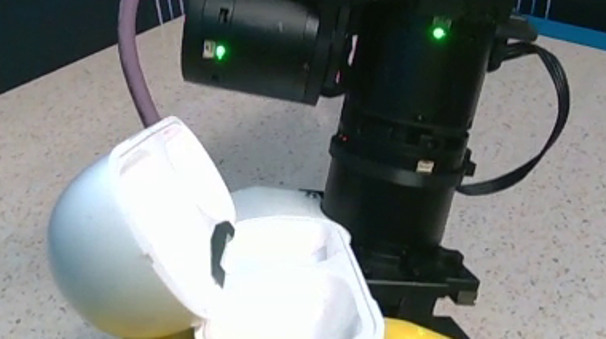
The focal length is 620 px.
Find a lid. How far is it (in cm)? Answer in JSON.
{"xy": [174, 199], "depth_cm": 8.1}
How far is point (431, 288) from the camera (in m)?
0.243
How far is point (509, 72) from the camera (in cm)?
63.5
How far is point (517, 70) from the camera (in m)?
0.638
